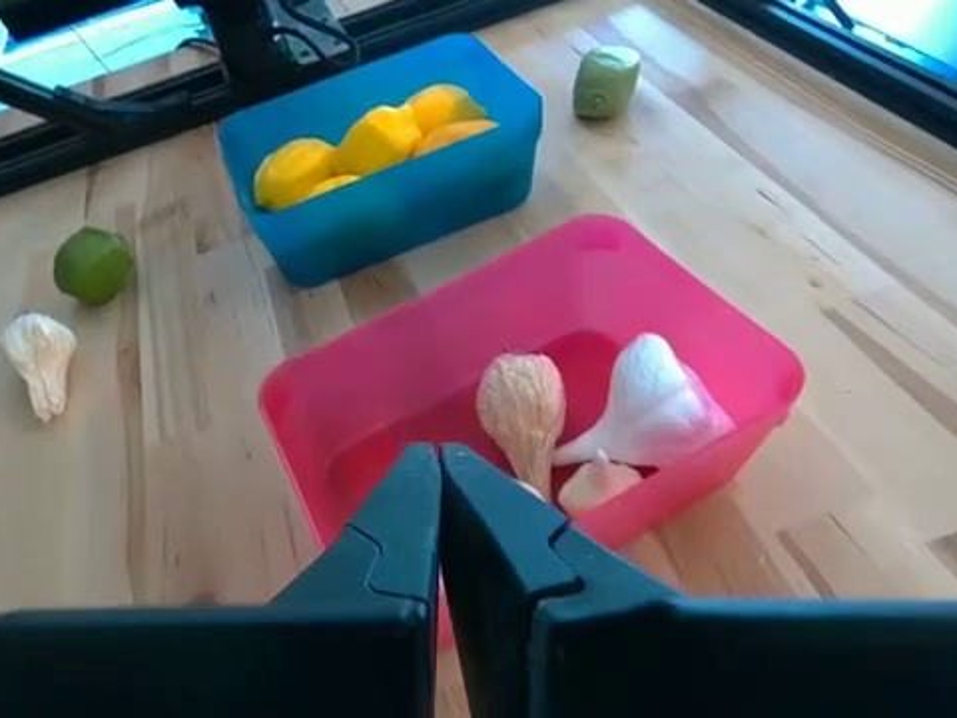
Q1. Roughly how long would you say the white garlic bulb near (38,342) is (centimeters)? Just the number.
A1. 5.3

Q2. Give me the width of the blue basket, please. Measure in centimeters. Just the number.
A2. 19.6

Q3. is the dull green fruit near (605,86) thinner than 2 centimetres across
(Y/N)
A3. N

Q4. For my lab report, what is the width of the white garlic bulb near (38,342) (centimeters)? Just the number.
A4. 3.6

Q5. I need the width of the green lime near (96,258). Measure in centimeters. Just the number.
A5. 4.6

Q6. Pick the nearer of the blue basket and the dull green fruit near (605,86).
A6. blue basket

